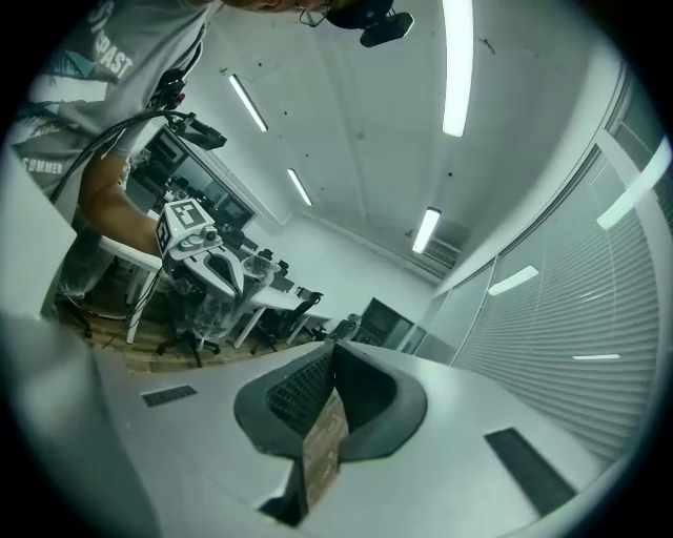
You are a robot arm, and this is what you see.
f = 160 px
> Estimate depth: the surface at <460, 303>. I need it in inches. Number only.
63.1
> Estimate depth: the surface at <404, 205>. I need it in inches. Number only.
125.4
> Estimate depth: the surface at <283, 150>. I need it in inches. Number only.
139.4
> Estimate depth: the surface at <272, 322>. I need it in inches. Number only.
85.0
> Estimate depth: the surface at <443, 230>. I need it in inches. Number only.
120.9
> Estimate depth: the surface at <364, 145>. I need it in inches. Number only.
96.9
